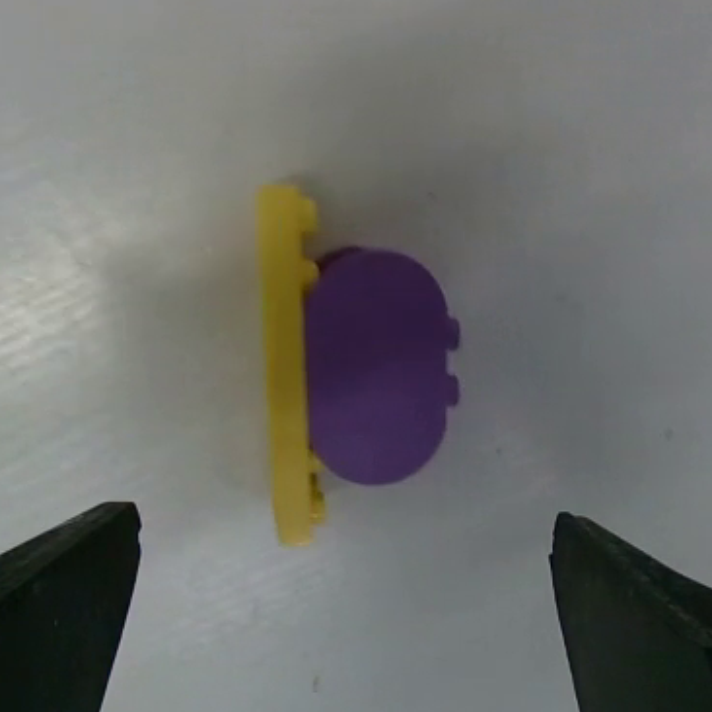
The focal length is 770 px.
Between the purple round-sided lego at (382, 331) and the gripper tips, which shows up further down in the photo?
The gripper tips.
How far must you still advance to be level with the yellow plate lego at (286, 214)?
About 3.1 in.
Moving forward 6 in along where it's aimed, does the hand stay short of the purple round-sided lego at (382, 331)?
No.
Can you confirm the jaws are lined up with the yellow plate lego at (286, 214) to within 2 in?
Yes.
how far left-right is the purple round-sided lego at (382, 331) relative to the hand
Right 0.3 in.
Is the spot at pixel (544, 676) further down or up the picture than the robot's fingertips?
Down.
